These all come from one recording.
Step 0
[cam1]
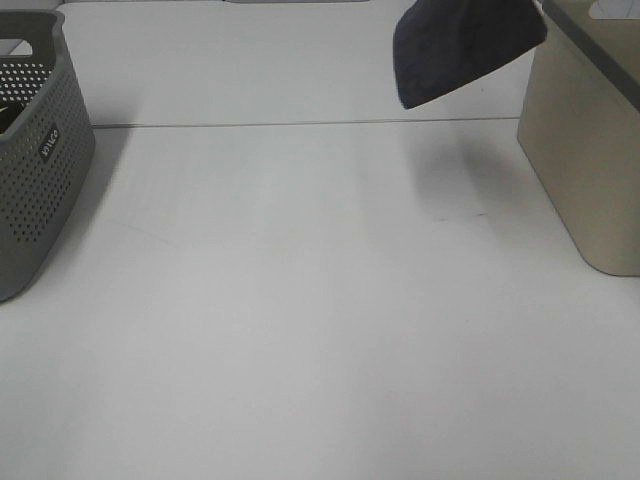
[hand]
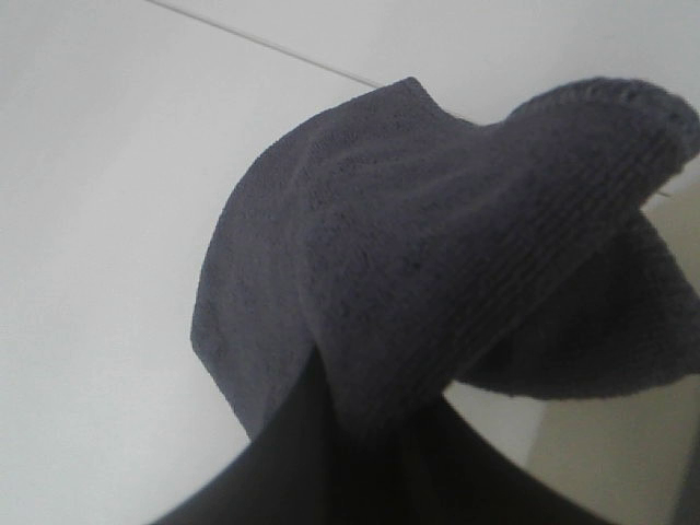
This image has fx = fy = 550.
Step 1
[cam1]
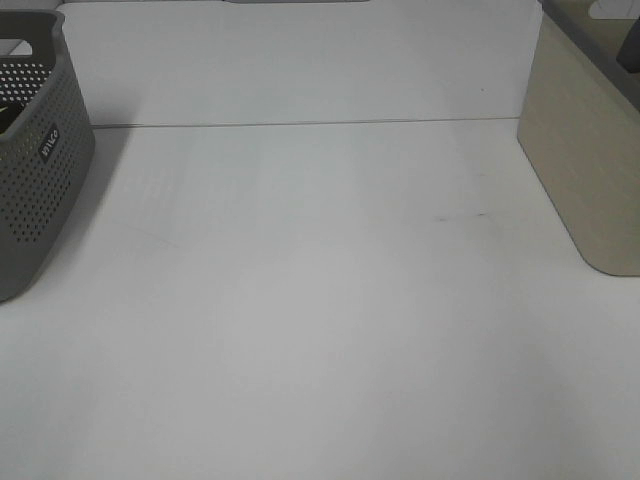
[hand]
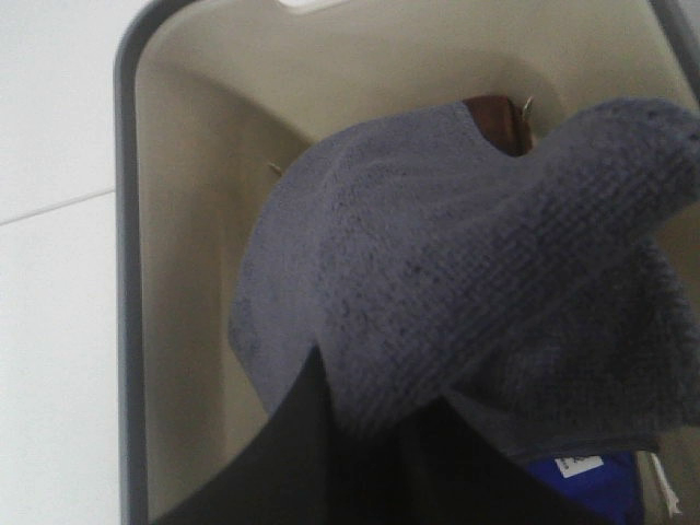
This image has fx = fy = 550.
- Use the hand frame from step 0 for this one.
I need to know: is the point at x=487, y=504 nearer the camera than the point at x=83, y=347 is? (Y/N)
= Y
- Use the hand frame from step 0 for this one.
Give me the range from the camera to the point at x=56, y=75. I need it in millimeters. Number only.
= 449
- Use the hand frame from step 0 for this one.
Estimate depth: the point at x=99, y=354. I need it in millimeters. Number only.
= 402
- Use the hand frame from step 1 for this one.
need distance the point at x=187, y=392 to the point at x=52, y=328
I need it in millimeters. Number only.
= 288
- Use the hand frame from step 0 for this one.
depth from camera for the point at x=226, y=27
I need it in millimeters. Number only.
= 473
